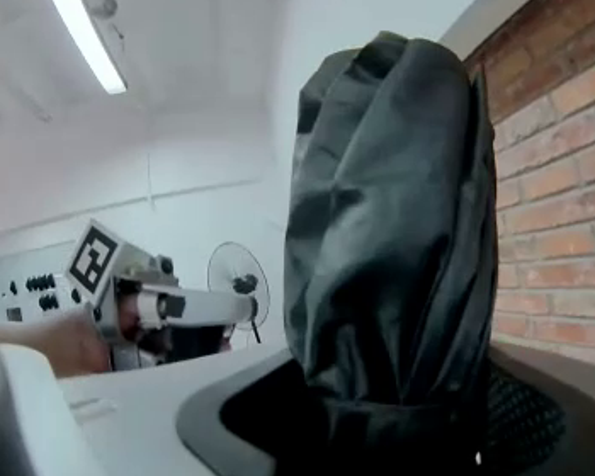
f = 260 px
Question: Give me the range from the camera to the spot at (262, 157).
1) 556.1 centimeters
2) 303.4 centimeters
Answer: 2

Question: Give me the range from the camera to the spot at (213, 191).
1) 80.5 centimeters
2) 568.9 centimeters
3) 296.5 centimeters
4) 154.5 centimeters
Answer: 3

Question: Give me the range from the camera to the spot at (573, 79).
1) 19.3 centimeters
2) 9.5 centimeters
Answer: 1

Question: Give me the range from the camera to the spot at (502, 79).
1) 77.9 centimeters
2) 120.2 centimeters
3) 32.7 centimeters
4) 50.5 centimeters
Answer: 3

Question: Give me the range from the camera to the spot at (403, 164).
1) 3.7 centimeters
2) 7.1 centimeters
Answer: 2

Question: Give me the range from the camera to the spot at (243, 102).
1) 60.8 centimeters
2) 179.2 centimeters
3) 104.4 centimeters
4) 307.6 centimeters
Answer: 4

